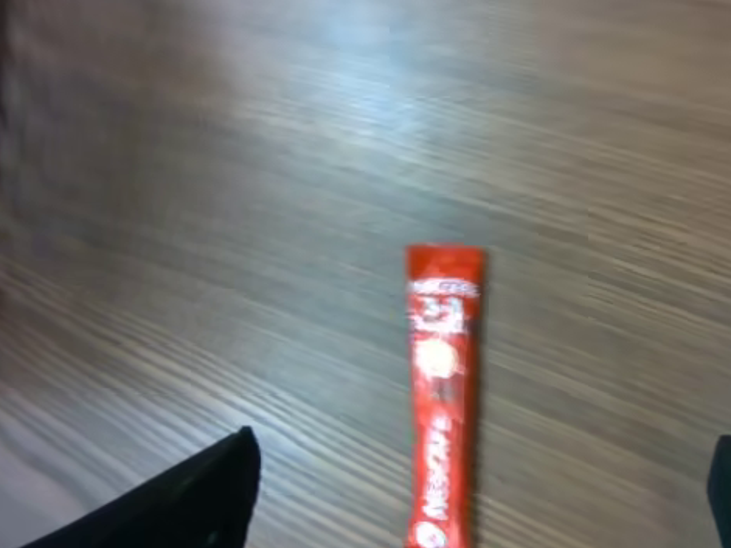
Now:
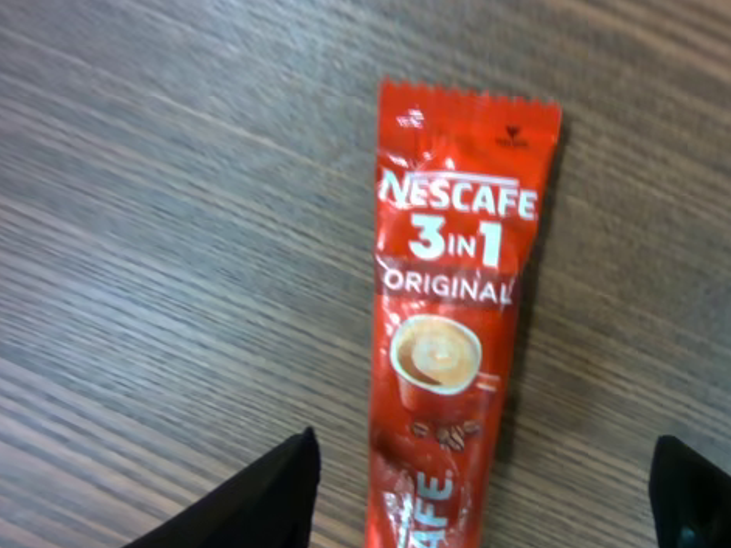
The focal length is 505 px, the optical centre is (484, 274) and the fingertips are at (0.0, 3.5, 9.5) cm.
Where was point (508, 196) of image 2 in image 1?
[463, 286]
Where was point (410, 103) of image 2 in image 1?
[418, 253]
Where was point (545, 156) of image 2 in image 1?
[476, 268]
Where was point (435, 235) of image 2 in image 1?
[433, 305]
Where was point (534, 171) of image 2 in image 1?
[472, 275]
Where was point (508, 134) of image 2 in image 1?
[459, 260]
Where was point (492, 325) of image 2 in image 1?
[462, 343]
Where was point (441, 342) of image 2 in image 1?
[439, 352]
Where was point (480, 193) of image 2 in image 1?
[451, 286]
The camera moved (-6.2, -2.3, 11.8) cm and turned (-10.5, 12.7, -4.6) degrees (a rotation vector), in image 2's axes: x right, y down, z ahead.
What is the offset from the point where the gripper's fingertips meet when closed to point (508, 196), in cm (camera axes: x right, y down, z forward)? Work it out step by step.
In image 1: (463, 286)
Lens distortion: small
Without the rotation = (463, 286) rotated by (10.5, -12.7, 4.6) degrees = (350, 185)
Shift in x = 350 - 508 = -158 px
Pixels from centre = 350 - 484 = -134 px
Depth = (focal length · move right - pixels from centre · move ahead) / shift = (505 · (-6.2) - (-134) · 11.8) / (-158) = (-3131 - (-1581.2)) / (-158) = -1549.8 / (-158) = 9.8 cm
Right of the camera = (x - centre x) · depth / focal length = (508 - 484) · 9.8 / 505 = 0.5 cm
Down from the camera = (y - centre y) · depth / focal length = (196 - 274) · 9.8 / 505 = -1.5 cm
From the fingertips = (right, down, depth) - fingertips = (0.5, -1.5, 9.8) - (0.0, 3.5, 9.5) = (0.5, -5.0, 0.3) cm
Is that point where the fingertips would close? no
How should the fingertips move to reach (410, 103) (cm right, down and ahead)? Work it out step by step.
In image 1: (418, 253)
Lens distortion: small
Without the rotation = (418, 253) rotated by (10.5, -12.7, 4.6) degrees = (301, 144)
Shift in x = 301 - 410 = -109 px
Pixels from centre = 301 - 484 = -183 px
Depth = (focal length · move right - pixels from centre · move ahead) / shift = (505 · (-6.2) - (-183) · 11.8) / (-109) = (-3131 - (-2159.4)) / (-109) = -971.6 / (-109) = 8.9 cm
Right of the camera = (x - centre x) · depth / focal length = (410 - 484) · 8.9 / 505 = -1.3 cm
Down from the camera = (y - centre y) · depth / focal length = (103 - 274) · 8.9 / 505 = -3.0 cm
From the fingertips = (right, down, depth) - fingertips = (-1.3, -3.0, 8.9) - (0.0, 3.5, 9.5) = (-1.3, -6.5, -0.6) cm
Is that point where the fingertips would close? no
